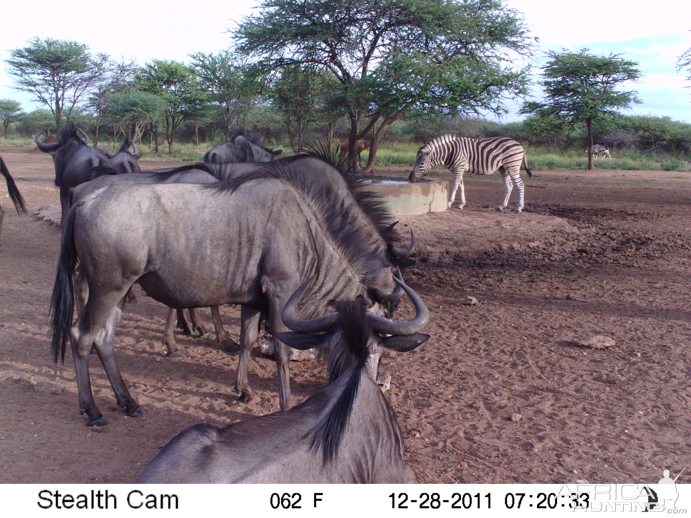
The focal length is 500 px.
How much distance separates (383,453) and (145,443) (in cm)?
174

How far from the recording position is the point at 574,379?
13.4ft

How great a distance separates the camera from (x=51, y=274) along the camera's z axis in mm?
6871

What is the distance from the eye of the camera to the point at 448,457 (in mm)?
3102

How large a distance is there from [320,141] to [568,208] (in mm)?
10388

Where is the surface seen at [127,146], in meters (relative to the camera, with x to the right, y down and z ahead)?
(-3.51, -1.80, 7.98)

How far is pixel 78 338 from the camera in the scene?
3.48m

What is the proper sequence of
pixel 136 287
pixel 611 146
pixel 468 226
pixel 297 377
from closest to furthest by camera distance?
pixel 297 377 < pixel 136 287 < pixel 468 226 < pixel 611 146

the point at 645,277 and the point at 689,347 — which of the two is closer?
the point at 689,347

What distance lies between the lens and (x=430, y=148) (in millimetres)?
13844

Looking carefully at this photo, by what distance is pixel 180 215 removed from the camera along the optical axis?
3.42 m

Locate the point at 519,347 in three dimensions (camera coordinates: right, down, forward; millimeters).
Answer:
(1669, 851, 4754)

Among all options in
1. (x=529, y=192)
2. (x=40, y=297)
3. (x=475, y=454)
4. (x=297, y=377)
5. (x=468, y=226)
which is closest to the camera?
(x=475, y=454)

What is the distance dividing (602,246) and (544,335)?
479cm

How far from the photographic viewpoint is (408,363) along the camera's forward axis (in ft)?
14.8

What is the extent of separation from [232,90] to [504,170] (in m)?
22.4

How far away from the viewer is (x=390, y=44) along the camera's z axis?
16859 mm

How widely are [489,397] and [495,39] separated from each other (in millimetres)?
16074

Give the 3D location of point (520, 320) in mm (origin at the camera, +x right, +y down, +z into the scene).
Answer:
(1928, 681, 5457)

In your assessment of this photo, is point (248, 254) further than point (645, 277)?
No

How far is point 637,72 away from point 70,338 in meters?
29.1

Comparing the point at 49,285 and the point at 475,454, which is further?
the point at 49,285

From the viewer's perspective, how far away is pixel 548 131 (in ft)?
111
